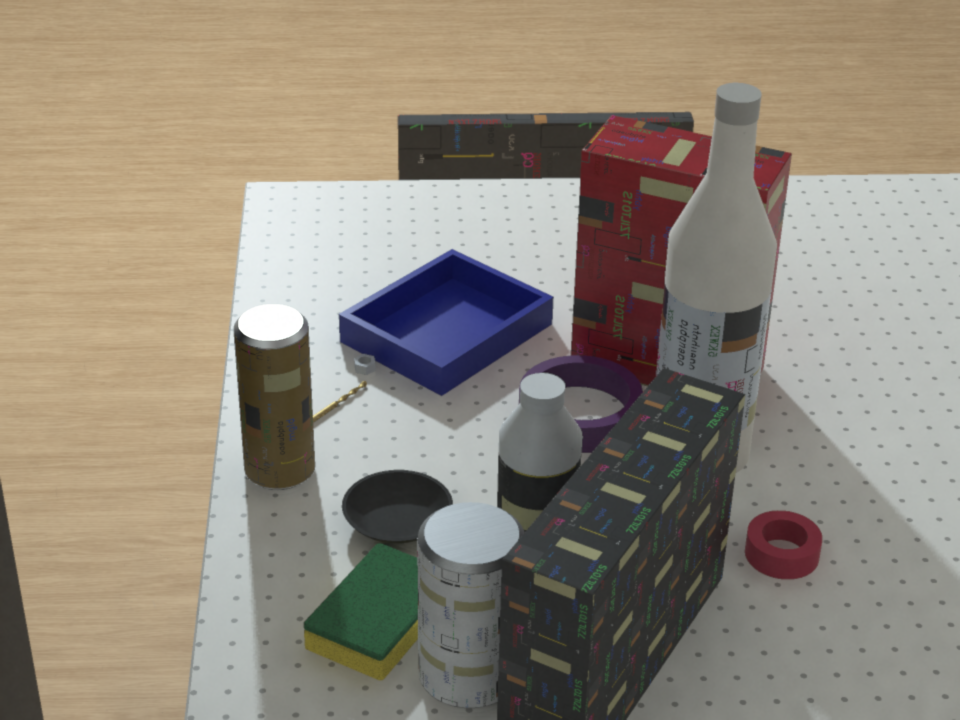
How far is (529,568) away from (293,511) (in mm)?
329

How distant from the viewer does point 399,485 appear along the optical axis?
50.73 inches

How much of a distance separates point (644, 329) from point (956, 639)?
35.0 centimetres

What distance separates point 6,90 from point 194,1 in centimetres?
57.9

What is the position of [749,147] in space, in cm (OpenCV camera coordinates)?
(18.2, -14.3, 118.3)

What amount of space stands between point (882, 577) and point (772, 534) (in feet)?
0.269

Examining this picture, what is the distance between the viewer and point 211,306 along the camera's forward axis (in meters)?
3.019

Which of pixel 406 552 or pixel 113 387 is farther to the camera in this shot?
pixel 113 387

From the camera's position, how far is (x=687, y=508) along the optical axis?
3.581 ft

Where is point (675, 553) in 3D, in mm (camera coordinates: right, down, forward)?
(122, 121, 1098)

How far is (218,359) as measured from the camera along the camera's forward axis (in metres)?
2.889

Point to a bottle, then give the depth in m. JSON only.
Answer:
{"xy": [536, 449], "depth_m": 1.179}

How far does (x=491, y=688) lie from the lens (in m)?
1.107

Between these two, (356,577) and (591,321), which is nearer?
(356,577)

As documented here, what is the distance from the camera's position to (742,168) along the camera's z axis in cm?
118.9

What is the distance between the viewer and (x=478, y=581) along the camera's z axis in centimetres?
105.2

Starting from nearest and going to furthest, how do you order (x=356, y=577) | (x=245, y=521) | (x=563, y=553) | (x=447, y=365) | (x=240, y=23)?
(x=563, y=553) < (x=356, y=577) < (x=245, y=521) < (x=447, y=365) < (x=240, y=23)

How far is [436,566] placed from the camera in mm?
1055
